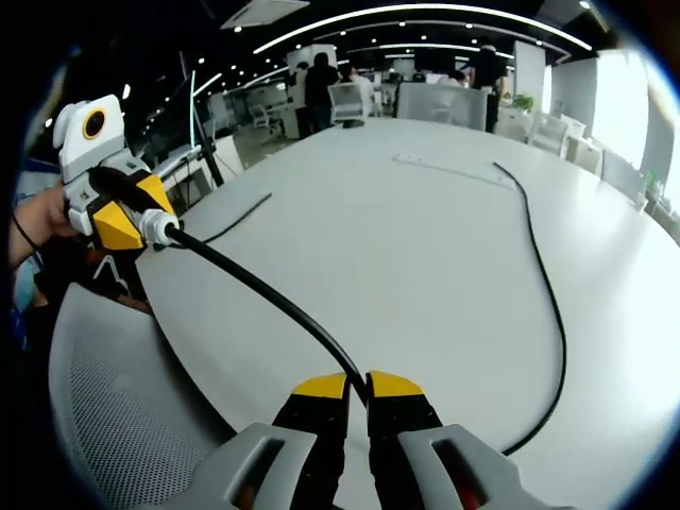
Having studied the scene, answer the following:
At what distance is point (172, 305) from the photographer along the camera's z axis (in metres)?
0.266

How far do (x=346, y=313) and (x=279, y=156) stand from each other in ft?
2.109

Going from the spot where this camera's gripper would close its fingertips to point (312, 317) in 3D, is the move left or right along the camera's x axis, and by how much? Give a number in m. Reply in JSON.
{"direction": "left", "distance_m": 0.043}

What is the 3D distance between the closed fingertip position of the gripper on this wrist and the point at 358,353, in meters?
0.075

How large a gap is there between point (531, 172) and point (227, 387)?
2.602 ft

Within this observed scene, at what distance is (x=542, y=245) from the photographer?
0.254 meters

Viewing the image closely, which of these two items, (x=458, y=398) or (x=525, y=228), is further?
(x=525, y=228)

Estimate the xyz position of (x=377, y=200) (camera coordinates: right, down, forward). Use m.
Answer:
(0.049, -0.111, 0.378)

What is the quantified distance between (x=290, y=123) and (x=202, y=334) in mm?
4334

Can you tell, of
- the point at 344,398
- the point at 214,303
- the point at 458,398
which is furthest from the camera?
the point at 214,303

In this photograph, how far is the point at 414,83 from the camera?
0.826 m

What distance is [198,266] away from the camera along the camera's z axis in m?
0.321

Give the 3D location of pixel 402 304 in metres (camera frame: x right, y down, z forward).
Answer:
(0.055, 0.042, 0.228)

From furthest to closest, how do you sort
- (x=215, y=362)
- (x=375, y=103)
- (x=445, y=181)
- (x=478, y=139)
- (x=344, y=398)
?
(x=375, y=103) > (x=478, y=139) > (x=445, y=181) > (x=215, y=362) > (x=344, y=398)

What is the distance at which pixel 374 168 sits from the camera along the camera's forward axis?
485 mm

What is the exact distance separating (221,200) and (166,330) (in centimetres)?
37.5

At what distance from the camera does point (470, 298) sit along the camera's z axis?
220 millimetres

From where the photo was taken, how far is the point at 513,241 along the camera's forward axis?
0.882ft

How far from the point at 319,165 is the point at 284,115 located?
13.282 feet

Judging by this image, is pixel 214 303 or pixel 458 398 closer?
pixel 458 398

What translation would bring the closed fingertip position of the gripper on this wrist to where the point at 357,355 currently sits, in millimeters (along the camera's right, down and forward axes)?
(3, 22, 70)

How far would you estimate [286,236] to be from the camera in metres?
0.338

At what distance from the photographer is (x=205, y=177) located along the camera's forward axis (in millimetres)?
1614

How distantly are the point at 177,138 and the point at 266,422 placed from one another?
793 mm

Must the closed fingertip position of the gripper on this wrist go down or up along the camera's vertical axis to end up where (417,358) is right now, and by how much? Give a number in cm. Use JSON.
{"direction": "down", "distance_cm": 2.4}

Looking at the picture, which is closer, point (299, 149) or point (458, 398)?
point (458, 398)

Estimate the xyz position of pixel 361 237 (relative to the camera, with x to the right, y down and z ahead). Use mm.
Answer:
(17, -37, 312)
